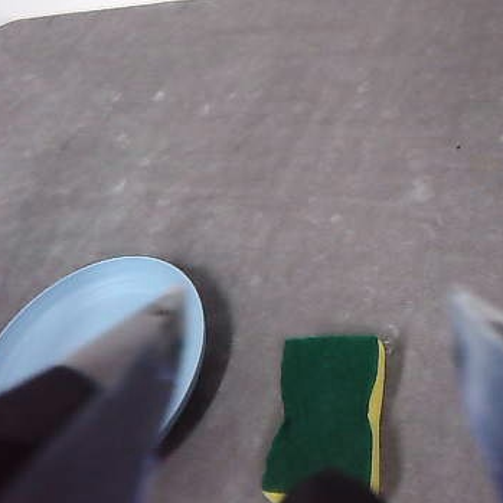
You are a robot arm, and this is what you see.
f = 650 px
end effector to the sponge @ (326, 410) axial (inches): 8
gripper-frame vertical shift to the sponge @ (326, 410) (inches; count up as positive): -8
